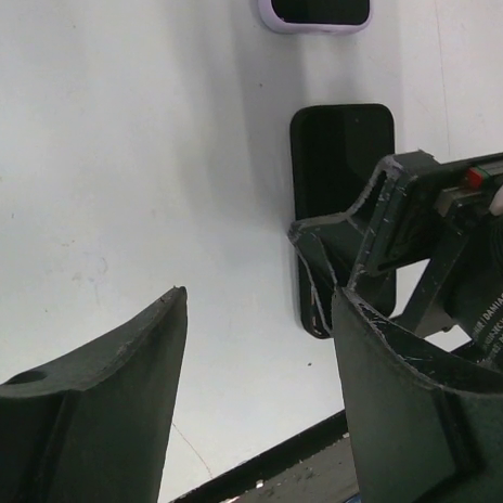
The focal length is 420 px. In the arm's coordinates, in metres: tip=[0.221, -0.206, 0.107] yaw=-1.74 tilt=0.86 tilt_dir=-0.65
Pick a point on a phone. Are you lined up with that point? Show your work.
Phone: at (293, 7)
Going straight down, the gripper lands at: (175, 248)
Gap right in the picture ≈ 0.069 m
Gap up in the picture ≈ 0.132 m
Picture right, in the arm's axes = (cos(yaw), sin(yaw)) = (cos(-1.74), sin(-1.74)) = (-0.168, -0.986)
Picture up, in the arm's axes = (-sin(yaw), cos(yaw)) = (0.986, -0.168)
Move = gap right · picture right + gap up · picture up = 0.069 · (-0.168, -0.986) + 0.132 · (0.986, -0.168) = (0.119, -0.090) m
Goal = tip + move = (0.221, -0.206) + (0.119, -0.090) = (0.340, -0.296) m
Length of the move = √(0.119² + (-0.090)²) = 0.149 m
Lined up (within 0.02 m)? 0.149 ≥ 0.02, so no
